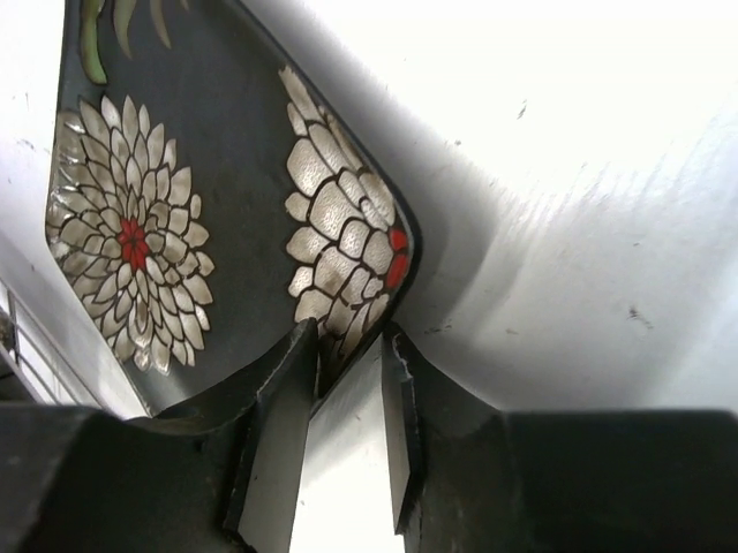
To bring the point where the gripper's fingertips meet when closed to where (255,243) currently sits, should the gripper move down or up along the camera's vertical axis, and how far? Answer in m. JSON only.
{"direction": "up", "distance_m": 0.031}

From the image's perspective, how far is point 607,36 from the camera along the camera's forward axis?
9.6cm

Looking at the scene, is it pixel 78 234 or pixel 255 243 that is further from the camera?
pixel 78 234

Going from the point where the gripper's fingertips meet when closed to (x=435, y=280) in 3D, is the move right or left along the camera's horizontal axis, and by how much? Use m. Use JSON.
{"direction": "right", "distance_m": 0.026}

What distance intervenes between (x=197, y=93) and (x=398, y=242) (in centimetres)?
10.1

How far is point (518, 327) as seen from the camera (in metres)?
0.123

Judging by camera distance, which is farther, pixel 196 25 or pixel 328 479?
pixel 328 479

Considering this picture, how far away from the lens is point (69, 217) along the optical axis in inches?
9.43

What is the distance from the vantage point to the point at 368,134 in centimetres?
14.0

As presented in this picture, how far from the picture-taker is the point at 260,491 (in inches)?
2.84

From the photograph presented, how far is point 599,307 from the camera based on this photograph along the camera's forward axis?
0.357 feet

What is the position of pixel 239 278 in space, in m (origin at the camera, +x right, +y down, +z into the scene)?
(-0.051, -0.002, 0.178)

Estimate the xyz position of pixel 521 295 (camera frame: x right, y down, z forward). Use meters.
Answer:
(0.041, 0.003, 0.120)

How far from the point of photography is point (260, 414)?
0.076 meters

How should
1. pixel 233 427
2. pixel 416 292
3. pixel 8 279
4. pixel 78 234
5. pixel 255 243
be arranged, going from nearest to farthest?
pixel 233 427 < pixel 416 292 < pixel 255 243 < pixel 78 234 < pixel 8 279

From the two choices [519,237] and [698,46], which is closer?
[698,46]

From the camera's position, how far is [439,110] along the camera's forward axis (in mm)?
123

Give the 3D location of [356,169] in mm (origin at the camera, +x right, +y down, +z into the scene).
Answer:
(-4, -33, 131)

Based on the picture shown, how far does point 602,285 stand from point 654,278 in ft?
0.036

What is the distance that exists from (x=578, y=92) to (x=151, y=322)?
0.695 feet

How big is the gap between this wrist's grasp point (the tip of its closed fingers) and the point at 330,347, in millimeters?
8

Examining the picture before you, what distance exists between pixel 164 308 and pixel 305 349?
0.424ft

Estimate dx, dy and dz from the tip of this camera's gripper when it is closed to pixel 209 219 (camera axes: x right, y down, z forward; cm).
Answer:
(-5.8, -4.2, 3.2)

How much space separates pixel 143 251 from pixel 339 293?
128 millimetres

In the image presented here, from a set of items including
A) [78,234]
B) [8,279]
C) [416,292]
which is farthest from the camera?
[8,279]

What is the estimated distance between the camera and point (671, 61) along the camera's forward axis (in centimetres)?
9.0

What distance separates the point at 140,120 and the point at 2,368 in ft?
0.983
